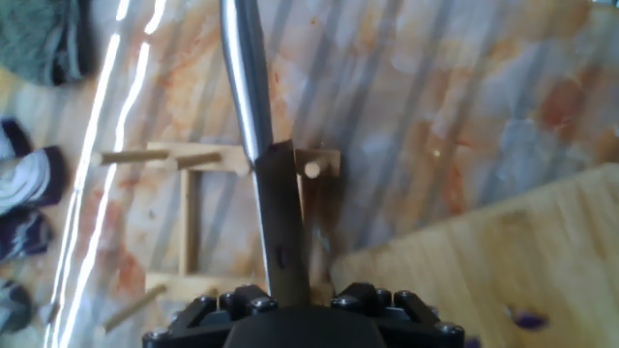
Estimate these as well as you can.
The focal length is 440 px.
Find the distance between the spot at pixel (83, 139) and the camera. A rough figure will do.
About 37 centimeters
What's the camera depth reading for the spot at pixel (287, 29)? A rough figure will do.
About 35 centimeters
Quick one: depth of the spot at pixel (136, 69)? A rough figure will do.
About 36 centimeters
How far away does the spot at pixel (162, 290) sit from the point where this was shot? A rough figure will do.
About 37 centimeters
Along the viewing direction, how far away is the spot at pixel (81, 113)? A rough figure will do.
About 37 centimeters
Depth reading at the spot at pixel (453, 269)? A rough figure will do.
About 34 centimeters
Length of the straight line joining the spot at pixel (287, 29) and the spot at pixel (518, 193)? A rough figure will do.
About 22 centimeters
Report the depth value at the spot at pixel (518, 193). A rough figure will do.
About 34 centimeters
